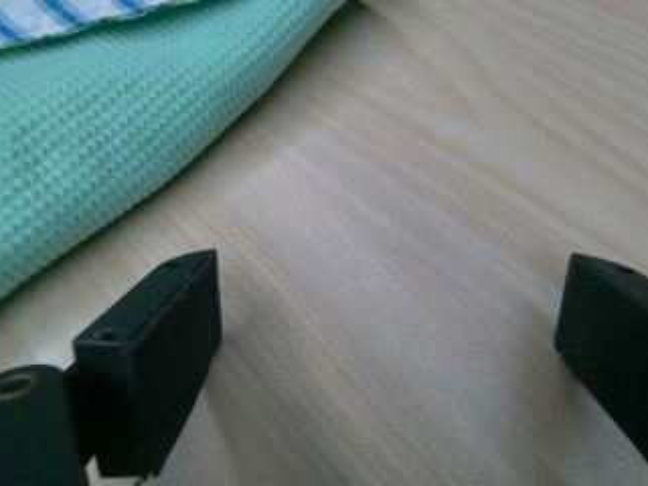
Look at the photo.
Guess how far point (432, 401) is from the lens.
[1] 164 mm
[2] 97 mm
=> 2
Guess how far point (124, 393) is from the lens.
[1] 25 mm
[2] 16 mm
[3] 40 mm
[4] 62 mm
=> 4
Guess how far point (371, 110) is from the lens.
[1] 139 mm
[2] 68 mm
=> 1
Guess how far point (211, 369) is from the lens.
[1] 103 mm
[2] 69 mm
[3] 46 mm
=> 1
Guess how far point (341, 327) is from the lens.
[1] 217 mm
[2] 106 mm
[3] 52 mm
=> 2
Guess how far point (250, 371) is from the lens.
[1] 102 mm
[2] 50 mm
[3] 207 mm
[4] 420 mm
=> 1
